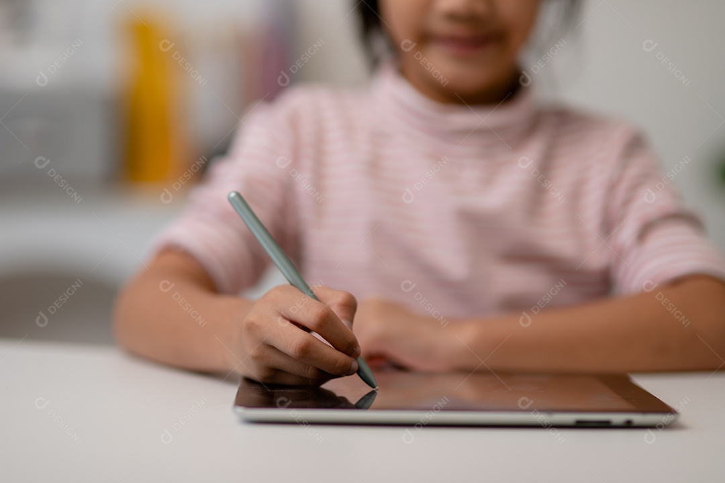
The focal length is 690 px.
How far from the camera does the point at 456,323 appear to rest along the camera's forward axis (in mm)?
604

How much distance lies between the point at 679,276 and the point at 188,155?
1.04 m

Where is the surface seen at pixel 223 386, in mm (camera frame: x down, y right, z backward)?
(106, -101, -504)

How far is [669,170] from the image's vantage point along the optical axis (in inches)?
57.6

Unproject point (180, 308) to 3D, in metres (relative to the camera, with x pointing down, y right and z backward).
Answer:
(0.06, -0.16, -0.63)

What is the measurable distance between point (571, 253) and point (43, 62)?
1206mm

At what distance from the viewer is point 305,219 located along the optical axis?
2.80 feet

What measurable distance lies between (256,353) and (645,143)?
2.14 feet

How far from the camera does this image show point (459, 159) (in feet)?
2.85

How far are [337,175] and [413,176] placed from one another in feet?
0.31

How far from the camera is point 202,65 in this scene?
1.45m

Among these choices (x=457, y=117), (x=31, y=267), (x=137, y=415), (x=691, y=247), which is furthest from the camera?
(x=31, y=267)

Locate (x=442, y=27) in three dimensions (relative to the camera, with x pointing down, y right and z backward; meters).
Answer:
(-0.25, 0.09, -0.82)

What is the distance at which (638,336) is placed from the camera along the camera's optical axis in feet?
2.00

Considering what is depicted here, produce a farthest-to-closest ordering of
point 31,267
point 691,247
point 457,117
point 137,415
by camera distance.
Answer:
point 31,267
point 457,117
point 691,247
point 137,415

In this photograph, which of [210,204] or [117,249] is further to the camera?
[117,249]

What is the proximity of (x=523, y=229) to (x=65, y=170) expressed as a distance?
1.04 metres

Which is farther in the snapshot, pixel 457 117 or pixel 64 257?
pixel 64 257

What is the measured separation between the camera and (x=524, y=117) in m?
0.89

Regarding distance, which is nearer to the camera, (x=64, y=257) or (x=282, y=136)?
(x=282, y=136)

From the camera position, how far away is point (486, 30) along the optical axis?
823 millimetres

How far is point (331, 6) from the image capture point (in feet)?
4.97

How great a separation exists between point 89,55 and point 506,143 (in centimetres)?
105
